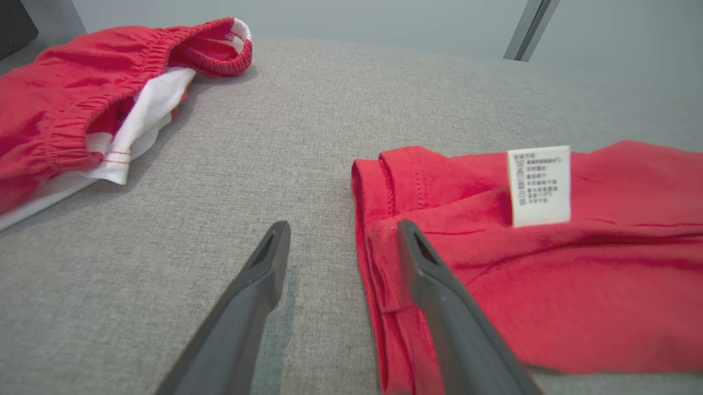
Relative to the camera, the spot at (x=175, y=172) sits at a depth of 155 millimeters.
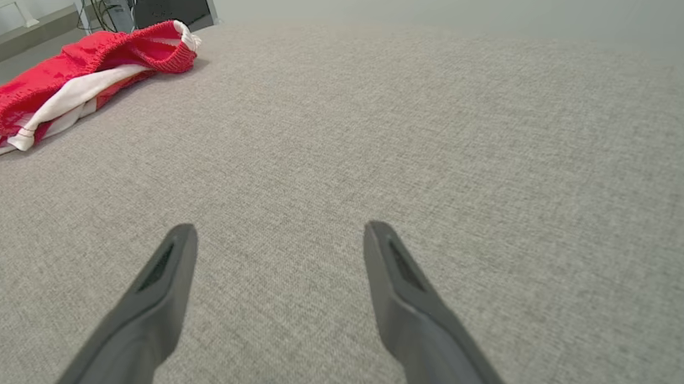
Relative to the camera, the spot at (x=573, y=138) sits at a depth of 201 millimeters.
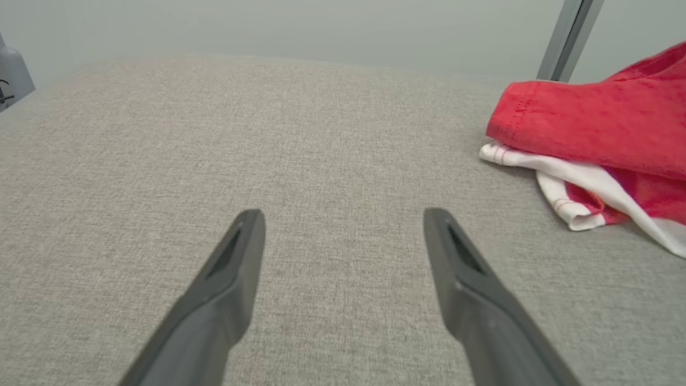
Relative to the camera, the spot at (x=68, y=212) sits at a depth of 223 millimeters.
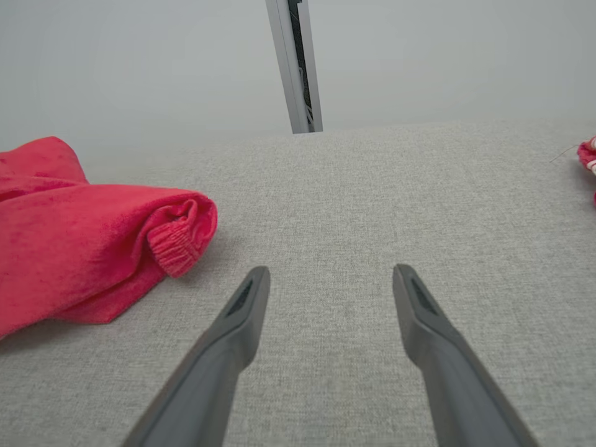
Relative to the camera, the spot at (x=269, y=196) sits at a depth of 243 millimeters.
